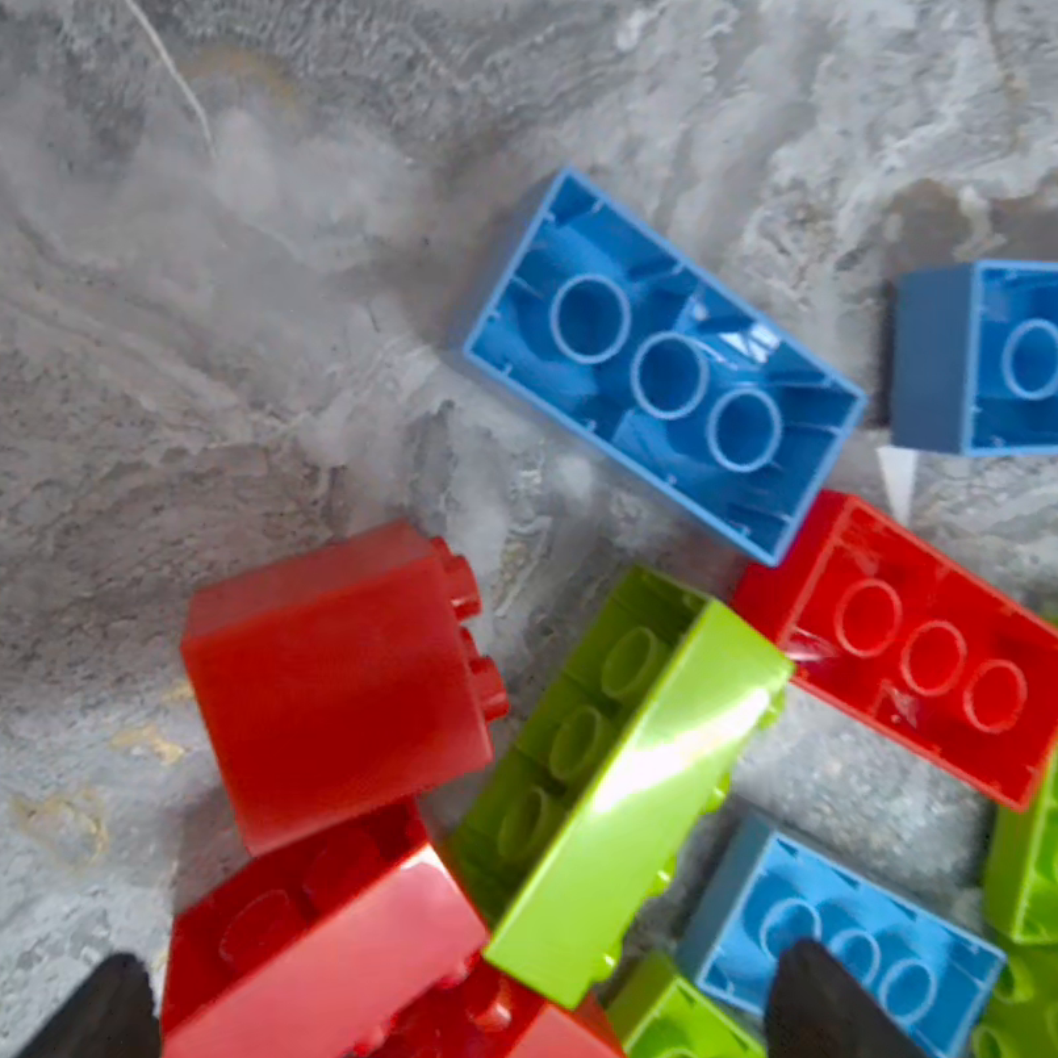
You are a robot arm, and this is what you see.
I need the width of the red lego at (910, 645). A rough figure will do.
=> Around 32 millimetres.
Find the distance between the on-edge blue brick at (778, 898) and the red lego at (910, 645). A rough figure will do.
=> Around 54 millimetres.
